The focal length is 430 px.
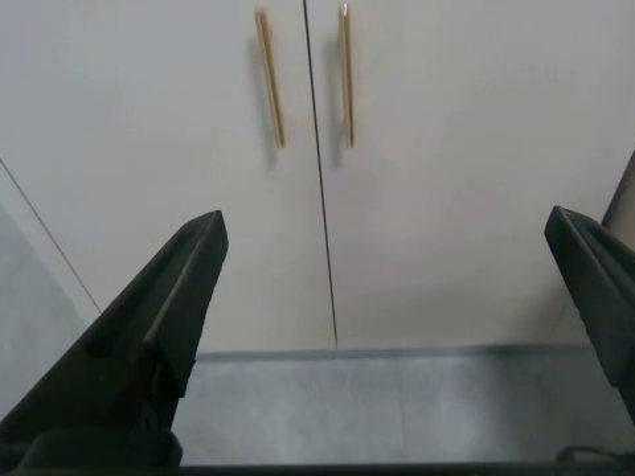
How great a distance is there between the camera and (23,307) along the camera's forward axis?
2.089 ft

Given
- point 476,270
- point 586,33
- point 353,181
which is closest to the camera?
point 586,33

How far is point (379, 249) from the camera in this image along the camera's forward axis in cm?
65.3

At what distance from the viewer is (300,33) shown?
44.5 cm

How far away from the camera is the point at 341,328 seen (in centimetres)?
80.1

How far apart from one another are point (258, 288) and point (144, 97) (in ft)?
1.123

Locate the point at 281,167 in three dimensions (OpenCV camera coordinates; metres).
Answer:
(-0.045, -0.091, 0.557)

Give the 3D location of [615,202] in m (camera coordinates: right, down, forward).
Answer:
(0.444, -0.053, 0.591)

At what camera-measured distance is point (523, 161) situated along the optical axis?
0.537 meters

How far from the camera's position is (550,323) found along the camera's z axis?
776 millimetres

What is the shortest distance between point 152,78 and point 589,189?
0.575 m

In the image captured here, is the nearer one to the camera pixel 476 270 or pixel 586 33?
pixel 586 33

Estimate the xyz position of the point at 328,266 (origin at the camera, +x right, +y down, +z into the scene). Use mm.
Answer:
(19, 45, 684)

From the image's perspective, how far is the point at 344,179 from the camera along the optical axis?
1.861ft

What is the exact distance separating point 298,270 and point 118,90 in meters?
0.348

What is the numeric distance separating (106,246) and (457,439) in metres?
0.707

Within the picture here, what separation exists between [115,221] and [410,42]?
1.498 feet

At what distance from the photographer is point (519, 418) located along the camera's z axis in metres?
0.811

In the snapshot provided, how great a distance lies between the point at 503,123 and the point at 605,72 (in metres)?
0.123

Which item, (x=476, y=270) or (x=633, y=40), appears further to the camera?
(x=476, y=270)

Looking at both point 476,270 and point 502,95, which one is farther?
point 476,270

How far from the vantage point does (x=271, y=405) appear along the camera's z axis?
0.887 metres

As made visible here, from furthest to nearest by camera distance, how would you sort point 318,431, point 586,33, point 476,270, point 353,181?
point 318,431
point 476,270
point 353,181
point 586,33
